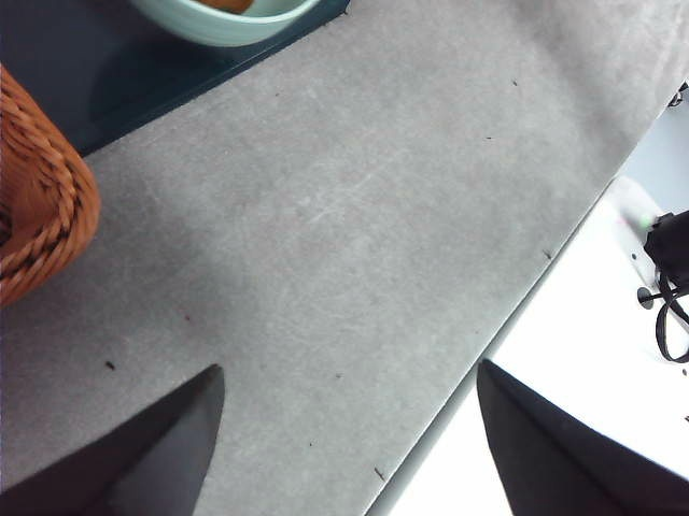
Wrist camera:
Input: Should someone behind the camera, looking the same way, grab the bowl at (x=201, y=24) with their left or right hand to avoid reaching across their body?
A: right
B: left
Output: B
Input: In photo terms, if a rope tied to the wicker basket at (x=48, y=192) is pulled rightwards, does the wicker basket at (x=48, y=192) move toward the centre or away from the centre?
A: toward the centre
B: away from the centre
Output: A
